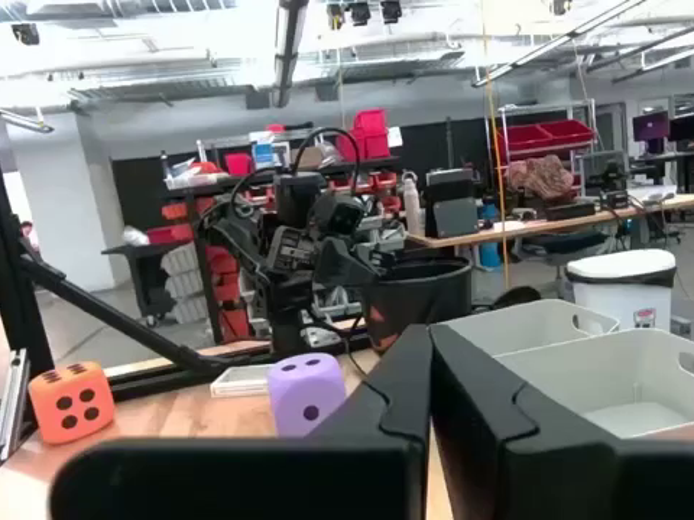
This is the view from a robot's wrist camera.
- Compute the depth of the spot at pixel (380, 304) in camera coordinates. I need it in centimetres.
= 63.1
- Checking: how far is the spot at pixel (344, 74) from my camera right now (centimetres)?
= 511.0
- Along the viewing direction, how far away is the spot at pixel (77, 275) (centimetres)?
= 520.7
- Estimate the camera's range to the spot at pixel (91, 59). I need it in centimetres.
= 443.6
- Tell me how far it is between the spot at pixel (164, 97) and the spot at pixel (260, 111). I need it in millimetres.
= 1010
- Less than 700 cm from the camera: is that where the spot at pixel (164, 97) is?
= Yes.
